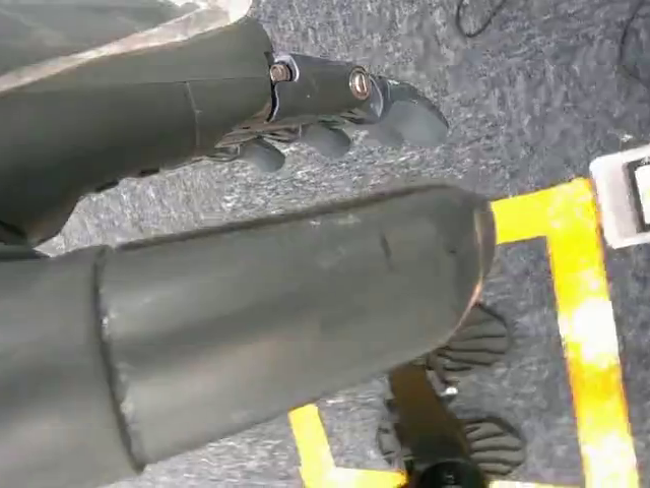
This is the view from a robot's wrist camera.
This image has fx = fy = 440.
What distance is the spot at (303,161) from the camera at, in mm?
About 729 mm
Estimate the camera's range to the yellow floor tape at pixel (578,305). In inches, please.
About 23.2 in
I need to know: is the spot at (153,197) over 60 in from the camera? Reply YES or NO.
NO
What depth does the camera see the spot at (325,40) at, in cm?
About 67.0 cm
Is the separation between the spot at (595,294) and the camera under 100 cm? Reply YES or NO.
YES
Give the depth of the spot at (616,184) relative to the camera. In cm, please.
About 54.1 cm
